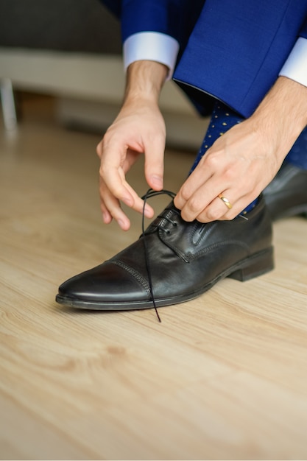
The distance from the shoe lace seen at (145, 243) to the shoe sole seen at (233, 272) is 13.6 centimetres.
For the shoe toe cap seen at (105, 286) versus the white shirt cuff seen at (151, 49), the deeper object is the white shirt cuff.
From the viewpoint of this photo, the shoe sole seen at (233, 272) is 105.1 centimetres away.
